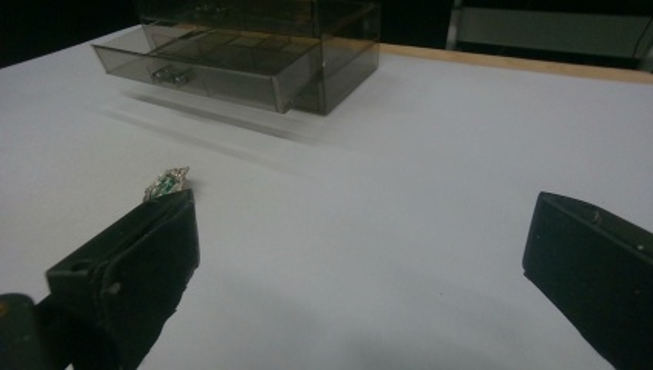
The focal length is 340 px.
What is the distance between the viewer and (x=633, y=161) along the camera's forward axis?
251 millimetres

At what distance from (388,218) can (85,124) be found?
322 mm

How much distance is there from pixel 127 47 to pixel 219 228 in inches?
10.48

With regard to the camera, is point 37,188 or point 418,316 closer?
point 418,316

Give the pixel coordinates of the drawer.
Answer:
(208,65)

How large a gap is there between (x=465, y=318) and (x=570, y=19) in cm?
184.3

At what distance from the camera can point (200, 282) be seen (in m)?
0.19

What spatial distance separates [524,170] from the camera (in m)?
0.25

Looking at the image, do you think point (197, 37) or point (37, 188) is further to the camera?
point (197, 37)

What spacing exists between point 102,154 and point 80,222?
3.41 inches

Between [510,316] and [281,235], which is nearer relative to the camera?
[510,316]

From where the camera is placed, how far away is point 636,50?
4.751 ft

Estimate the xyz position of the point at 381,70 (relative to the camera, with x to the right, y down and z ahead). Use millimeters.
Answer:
(67, -139, 406)

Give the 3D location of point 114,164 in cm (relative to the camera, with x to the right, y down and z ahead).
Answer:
(-17.8, -1.7, 28.1)

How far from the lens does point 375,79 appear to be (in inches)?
15.18

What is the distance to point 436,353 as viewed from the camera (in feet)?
0.50

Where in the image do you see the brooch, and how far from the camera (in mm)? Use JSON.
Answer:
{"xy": [167, 184], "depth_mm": 237}

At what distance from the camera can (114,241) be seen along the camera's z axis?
0.06m

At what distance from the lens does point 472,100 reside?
33.5 centimetres
